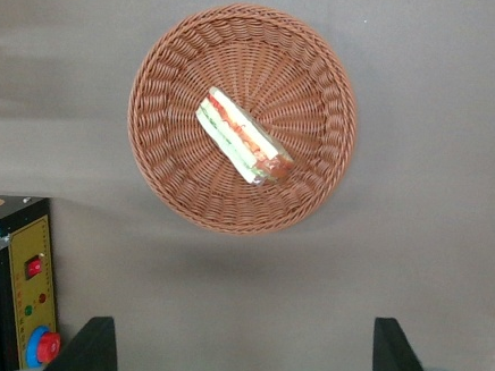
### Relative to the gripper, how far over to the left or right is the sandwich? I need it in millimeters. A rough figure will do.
It comes to 29 mm to the left.

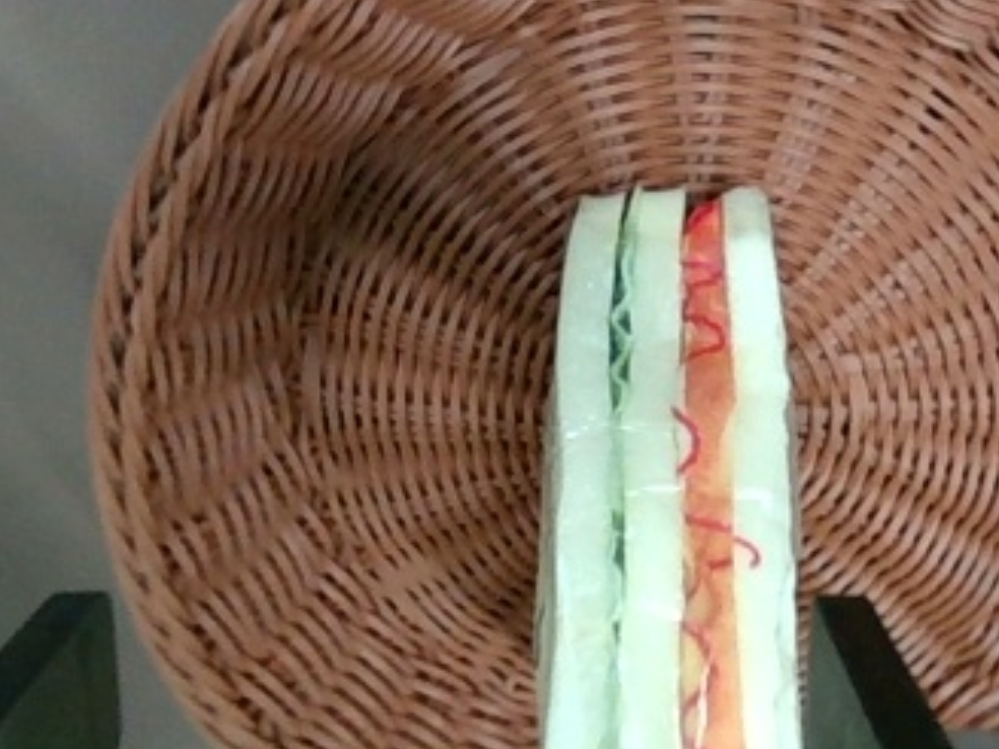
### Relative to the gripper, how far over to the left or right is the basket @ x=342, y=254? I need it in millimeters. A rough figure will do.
It comes to 43 mm to the left.

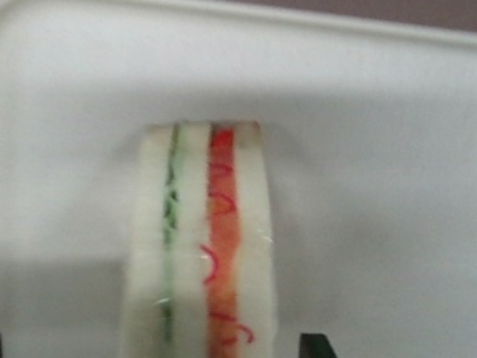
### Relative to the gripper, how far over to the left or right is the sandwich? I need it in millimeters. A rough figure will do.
It comes to 16 mm to the right.

